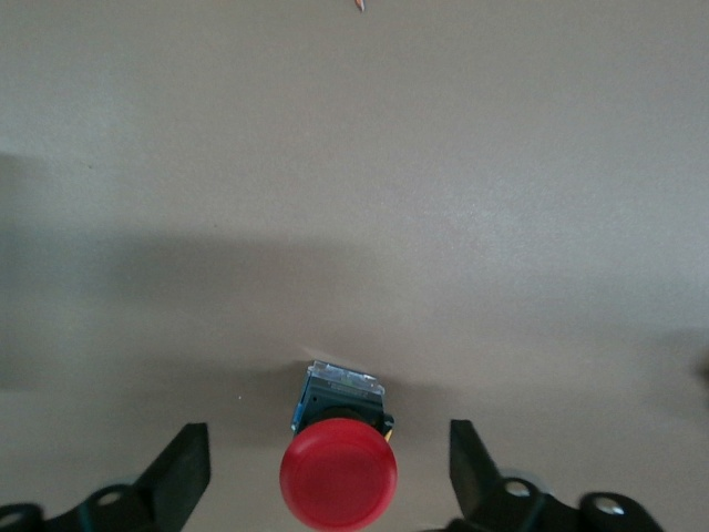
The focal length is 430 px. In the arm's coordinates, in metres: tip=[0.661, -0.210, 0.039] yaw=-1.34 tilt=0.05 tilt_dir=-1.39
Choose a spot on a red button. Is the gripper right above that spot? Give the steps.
Red button: at (338, 474)
Where the gripper would land: (331, 433)
Offset right in the image: about 0.002 m
Offset up in the image: about 0.001 m
Image right, in the arm's axes = (cos(yaw), sin(yaw)) = (cos(-1.34), sin(-1.34)) = (0.229, -0.973)
Image up, in the arm's axes = (-sin(yaw), cos(yaw)) = (0.973, 0.229)
Move = offset right * image right + offset up * image up = 0.002 * (0.229, -0.973) + 0.001 * (0.973, 0.229) = (0.001, -0.002) m
Target = tip + move = (0.661, -0.210) + (0.001, -0.002) = (0.662, -0.212) m
Length of the move = sqrt(0.001^2 + (-0.002)^2) = 0.002 m
Lined up (within 0.02 m)? 0.002 < 0.02, so yes
